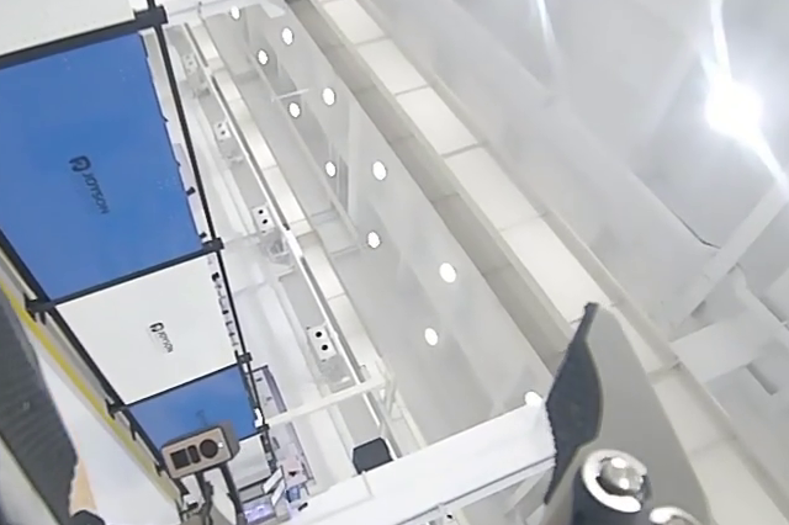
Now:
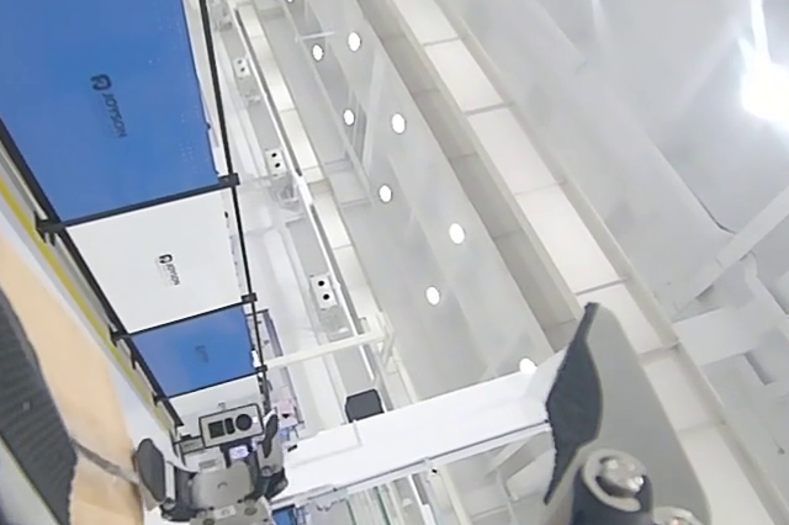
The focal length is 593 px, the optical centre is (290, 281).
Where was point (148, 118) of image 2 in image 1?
[130, 192]
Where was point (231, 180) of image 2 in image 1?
[215, 244]
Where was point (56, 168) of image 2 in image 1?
[42, 248]
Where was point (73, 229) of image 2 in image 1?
[63, 307]
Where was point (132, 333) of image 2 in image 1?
[130, 404]
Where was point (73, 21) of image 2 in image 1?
[50, 108]
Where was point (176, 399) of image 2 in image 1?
hidden
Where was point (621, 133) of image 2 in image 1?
[595, 161]
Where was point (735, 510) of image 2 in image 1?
out of view
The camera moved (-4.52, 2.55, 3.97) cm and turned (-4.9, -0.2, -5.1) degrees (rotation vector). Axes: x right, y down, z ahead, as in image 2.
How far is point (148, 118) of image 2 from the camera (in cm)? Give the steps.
Same point in image 1: (130, 192)
Lens distortion: small
Without the rotation = (130, 192) rotated by (4.9, 0.2, 5.1) degrees = (140, 125)
Disparity in x = 140 − 148 = -8 px, too small to triangulate
Estimated depth ≈ 286.8 cm
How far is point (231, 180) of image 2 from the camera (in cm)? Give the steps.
Same point in image 1: (215, 244)
Lens distortion: small
Without the rotation = (215, 244) rotated by (4.9, 0.2, 5.1) degrees = (222, 186)
Disparity in x = 222 − 231 = -9 px, too small to triangulate
Estimated depth ≈ 335.0 cm
